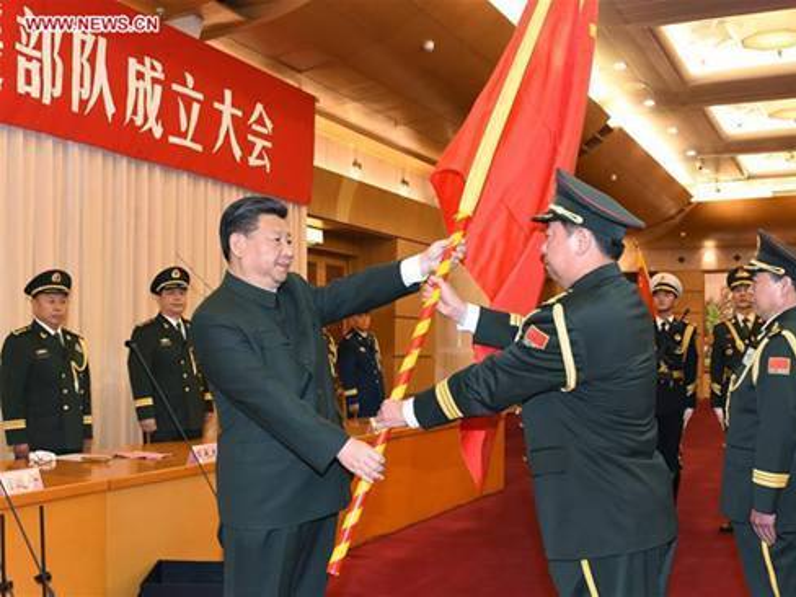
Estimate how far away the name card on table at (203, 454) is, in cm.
343.5
